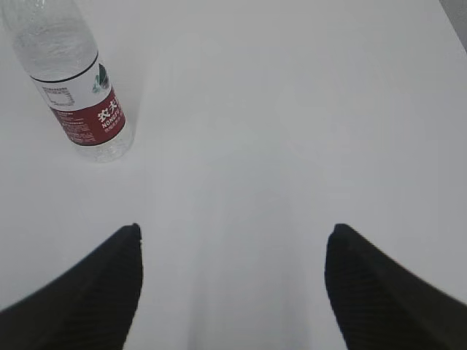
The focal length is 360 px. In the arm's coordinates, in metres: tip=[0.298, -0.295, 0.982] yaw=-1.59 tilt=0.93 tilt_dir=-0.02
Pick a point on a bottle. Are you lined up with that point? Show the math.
Bottle: at (52, 39)
Spot straight below the gripper: (230, 312)
Gap right in the image: about -0.135 m
Gap up in the image: about 0.185 m
Image right, in the arm's axes = (cos(yaw), sin(yaw)) = (cos(-1.59), sin(-1.59)) = (-0.019, -1.000)
Image up, in the arm's axes = (-sin(yaw), cos(yaw)) = (1.000, -0.019)
Move = gap right * image right + gap up * image up = -0.135 * (-0.019, -1.000) + 0.185 * (1.000, -0.019) = (0.188, 0.131) m
New position = tip + move = (0.298, -0.295) + (0.188, 0.131) = (0.486, -0.164) m
Distance to move = sqrt(0.188^2 + 0.131^2) = 0.229 m
Lined up (within 0.02 m)? 0.229 >= 0.02, so no
